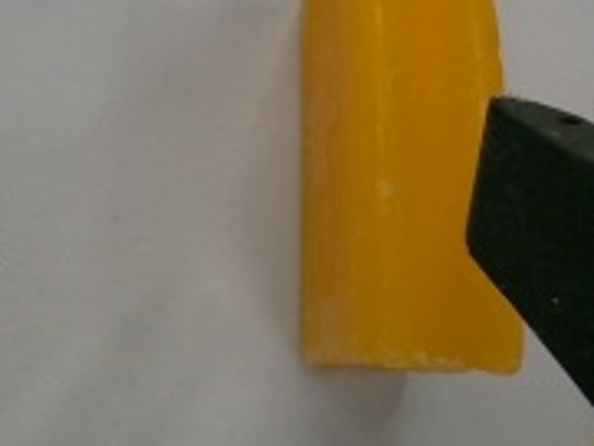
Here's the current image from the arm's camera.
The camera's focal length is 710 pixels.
Can you tell how far pixel (x=251, y=129) is from the camera? Roughly is fine. Answer: ~20cm
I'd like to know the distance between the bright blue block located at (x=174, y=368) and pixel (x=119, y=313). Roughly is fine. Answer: no bright blue block in view
I'd like the distance from the camera to pixel (x=267, y=283). Roughly is fine. Answer: ~20cm
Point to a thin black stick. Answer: no thin black stick visible
Locate the block with one point. Answer: (x=398, y=116)
